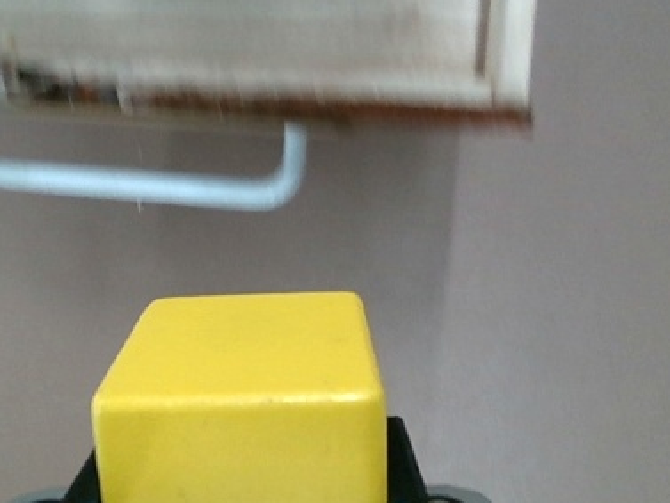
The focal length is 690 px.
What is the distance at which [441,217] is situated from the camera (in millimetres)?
402

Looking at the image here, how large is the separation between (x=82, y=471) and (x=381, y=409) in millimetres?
59

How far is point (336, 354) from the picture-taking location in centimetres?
13.4

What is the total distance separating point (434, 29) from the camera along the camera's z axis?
11.06 inches

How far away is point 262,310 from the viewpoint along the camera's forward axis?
6.14 inches

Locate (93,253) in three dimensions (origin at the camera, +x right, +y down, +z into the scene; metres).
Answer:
(-0.151, 0.001, 0.425)

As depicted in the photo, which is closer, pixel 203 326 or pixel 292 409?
pixel 292 409

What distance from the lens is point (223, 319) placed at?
0.152 meters

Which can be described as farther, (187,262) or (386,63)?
(187,262)

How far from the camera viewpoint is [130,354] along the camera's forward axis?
136 millimetres

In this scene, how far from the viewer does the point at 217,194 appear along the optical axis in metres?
0.271

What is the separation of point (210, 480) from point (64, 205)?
0.344 m

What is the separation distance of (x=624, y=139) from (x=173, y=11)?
0.256 m

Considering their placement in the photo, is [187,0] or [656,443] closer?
[187,0]

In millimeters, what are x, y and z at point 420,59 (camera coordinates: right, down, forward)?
(35, -80, 283)

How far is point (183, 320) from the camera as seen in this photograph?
0.496 ft

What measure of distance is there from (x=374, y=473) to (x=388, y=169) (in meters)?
0.295

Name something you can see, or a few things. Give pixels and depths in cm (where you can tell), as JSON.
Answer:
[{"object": "block", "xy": [240, 452], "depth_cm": 12.0}, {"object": "handle", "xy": [114, 176]}]
